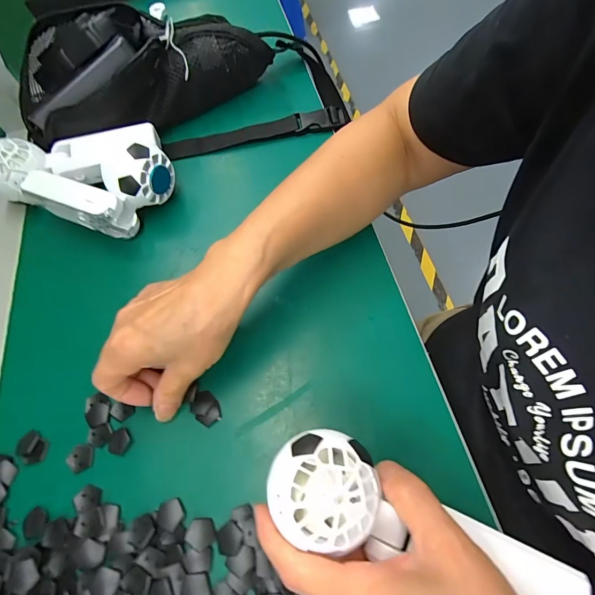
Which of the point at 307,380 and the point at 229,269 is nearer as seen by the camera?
the point at 229,269

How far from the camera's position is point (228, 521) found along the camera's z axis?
0.242m

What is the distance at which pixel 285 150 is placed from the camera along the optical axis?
1.338ft

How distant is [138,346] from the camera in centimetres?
22.5

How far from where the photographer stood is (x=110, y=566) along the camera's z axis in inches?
9.23

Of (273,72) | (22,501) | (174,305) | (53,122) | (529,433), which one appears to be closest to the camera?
(529,433)

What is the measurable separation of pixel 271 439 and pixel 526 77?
0.890ft

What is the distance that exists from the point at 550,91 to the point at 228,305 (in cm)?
21.3

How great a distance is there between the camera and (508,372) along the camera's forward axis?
19.4cm

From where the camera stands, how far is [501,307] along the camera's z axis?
0.200 m

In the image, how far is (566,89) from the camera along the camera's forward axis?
175 millimetres

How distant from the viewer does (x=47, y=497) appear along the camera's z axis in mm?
258

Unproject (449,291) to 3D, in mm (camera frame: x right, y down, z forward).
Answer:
(472, -19, 1106)

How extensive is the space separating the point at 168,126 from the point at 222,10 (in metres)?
0.387

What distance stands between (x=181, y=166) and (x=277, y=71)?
0.190 meters

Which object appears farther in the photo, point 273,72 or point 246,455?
point 273,72

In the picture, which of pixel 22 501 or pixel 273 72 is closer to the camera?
pixel 22 501

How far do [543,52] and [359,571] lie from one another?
268 millimetres

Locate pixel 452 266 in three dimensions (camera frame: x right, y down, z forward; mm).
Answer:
(481, -95, 1104)

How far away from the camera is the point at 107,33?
375 millimetres

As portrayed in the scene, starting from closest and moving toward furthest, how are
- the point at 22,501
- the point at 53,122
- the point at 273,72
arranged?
1. the point at 22,501
2. the point at 53,122
3. the point at 273,72

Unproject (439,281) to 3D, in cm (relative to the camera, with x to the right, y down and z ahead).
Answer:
(44.3, -5.1, 111.4)

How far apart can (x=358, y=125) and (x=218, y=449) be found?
267mm
